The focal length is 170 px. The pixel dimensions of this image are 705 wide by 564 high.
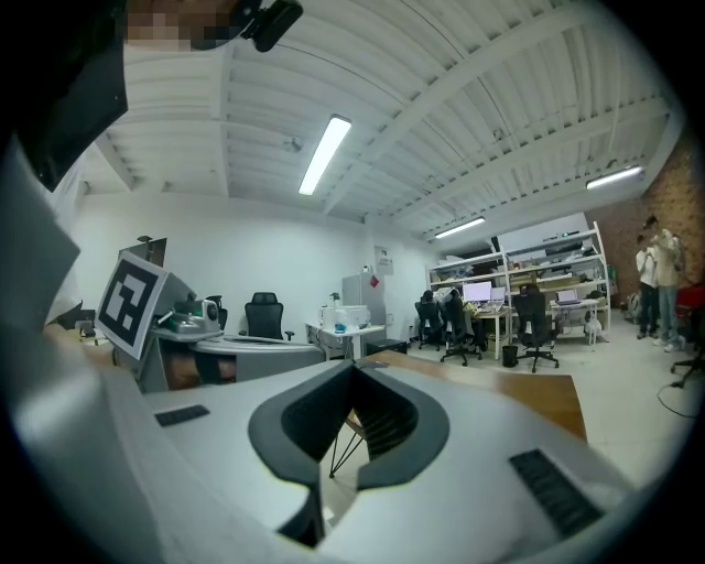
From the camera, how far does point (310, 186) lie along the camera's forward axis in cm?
183.4

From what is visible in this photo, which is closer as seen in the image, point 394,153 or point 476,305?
point 394,153

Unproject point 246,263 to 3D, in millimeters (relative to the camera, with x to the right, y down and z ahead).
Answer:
(-1561, -218, 2163)

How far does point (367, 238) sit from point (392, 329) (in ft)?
6.157

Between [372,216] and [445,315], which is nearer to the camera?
[445,315]

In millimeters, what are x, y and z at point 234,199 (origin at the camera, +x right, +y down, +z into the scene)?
(-1894, -1253, 2150)

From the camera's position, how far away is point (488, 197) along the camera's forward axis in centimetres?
248.3

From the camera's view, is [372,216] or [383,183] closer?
[383,183]

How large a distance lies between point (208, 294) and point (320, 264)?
1741 millimetres

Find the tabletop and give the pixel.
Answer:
(530, 396)

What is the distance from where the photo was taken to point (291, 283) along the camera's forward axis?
8.076 ft

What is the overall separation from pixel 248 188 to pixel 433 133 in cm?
274.0

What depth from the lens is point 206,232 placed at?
1.907 meters

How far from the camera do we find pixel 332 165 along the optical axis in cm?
198.8

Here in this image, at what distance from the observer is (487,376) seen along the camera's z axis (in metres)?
0.508

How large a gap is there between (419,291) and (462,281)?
102.2 cm

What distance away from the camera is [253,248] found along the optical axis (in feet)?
7.362

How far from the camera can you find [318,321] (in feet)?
8.498
